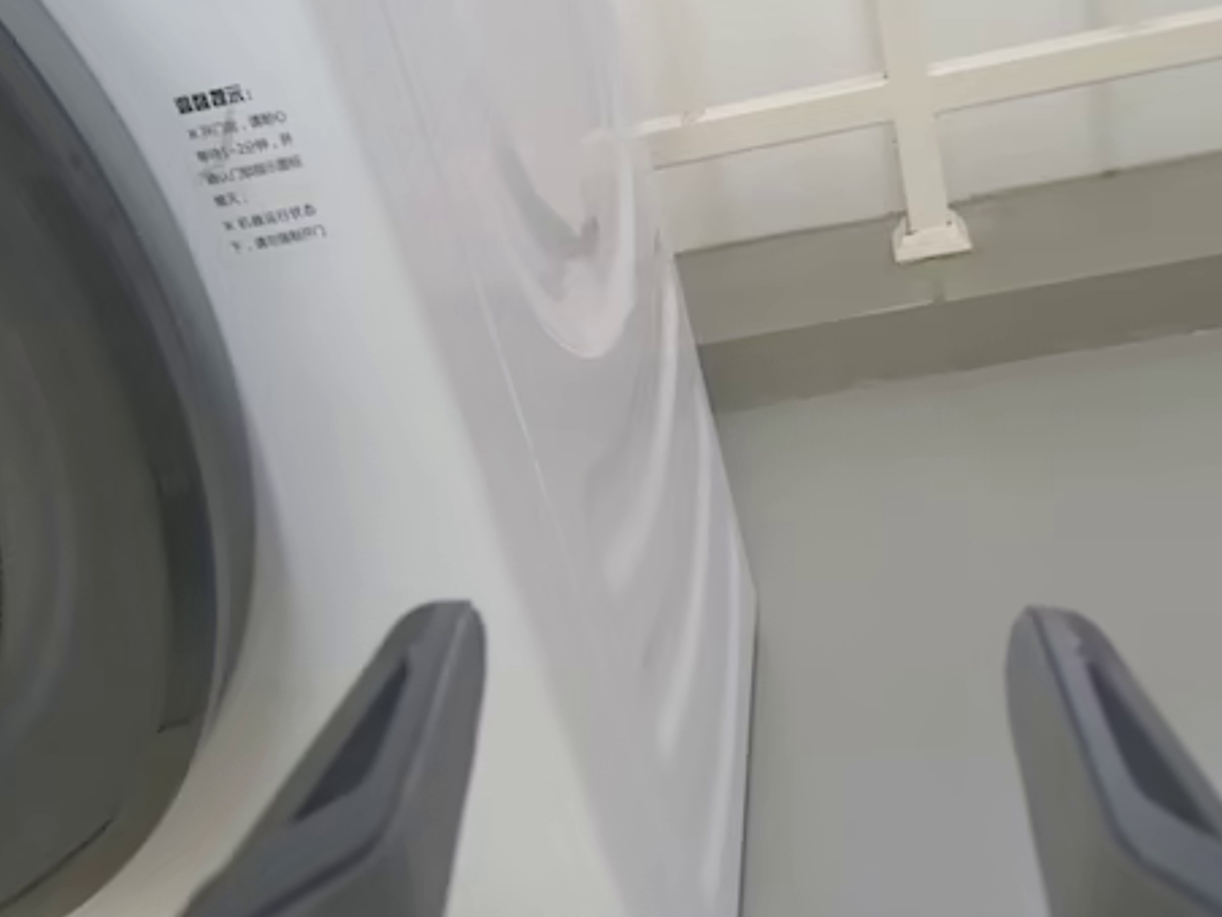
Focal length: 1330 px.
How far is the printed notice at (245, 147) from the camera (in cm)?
35.2
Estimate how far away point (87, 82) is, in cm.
36.0
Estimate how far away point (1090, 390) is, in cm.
117.3
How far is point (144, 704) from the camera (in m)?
0.43
